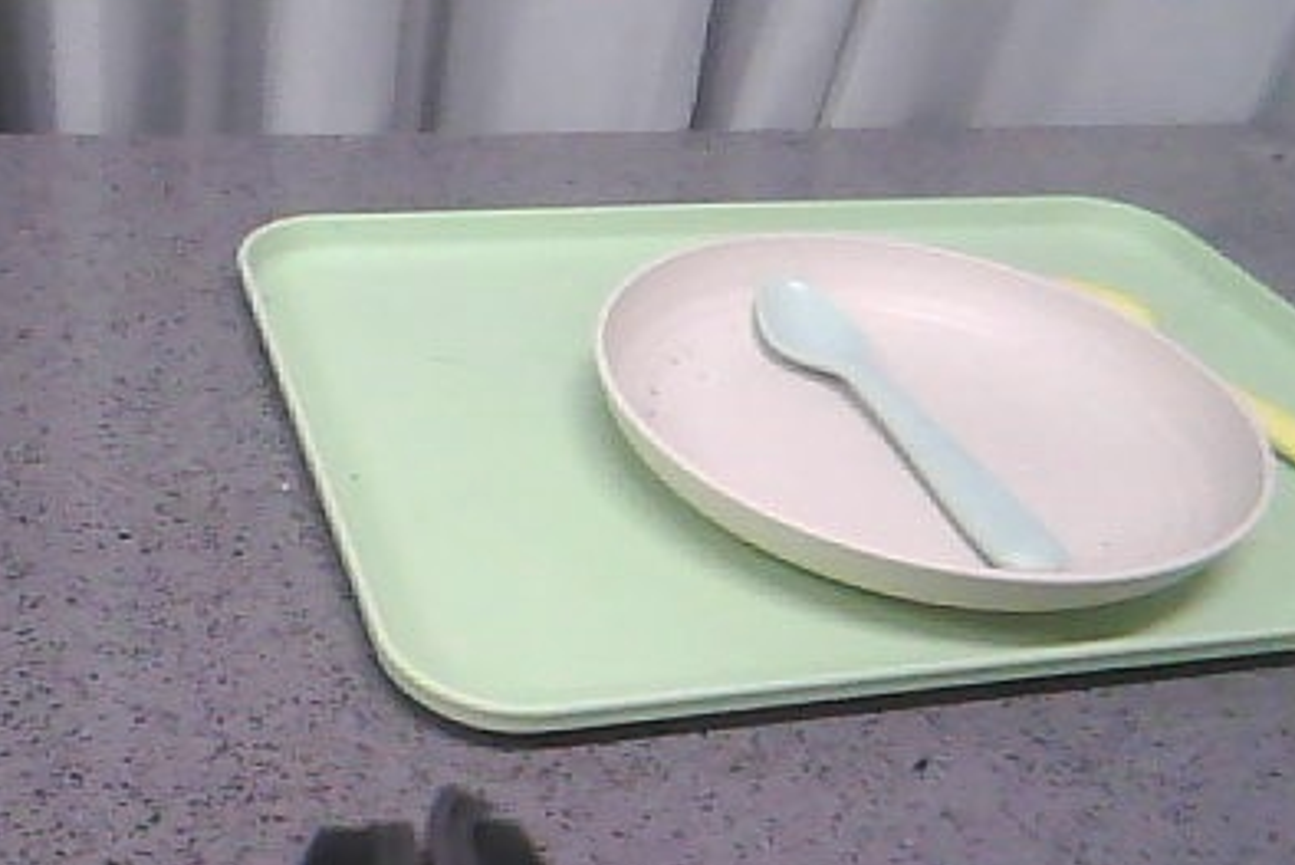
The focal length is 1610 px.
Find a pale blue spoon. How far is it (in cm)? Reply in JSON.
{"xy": [803, 330], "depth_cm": 53.5}
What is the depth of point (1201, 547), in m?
0.447
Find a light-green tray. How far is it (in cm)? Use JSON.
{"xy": [540, 593], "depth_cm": 42.8}
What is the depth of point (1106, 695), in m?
0.418
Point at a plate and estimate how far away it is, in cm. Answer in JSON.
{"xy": [1089, 412], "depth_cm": 51.6}
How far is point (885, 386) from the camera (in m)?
0.512
